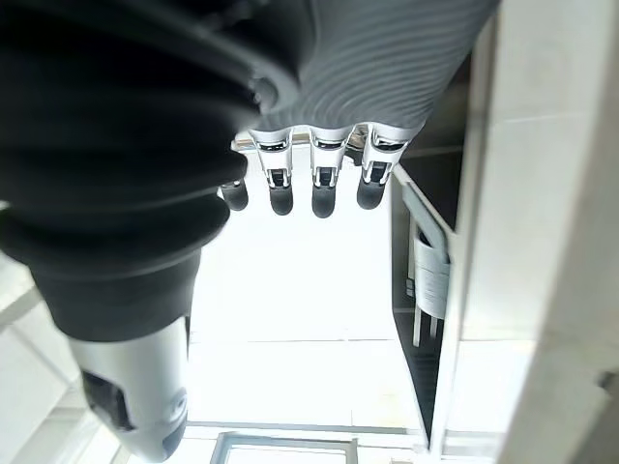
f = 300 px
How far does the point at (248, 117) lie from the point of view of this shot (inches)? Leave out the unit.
2.7
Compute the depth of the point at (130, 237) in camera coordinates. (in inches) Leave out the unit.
2.1
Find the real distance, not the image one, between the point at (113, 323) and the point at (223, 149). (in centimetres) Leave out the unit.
4.0
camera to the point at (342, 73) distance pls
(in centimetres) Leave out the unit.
7.7
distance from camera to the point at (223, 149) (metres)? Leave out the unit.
0.063
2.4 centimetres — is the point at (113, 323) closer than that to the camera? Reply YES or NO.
NO
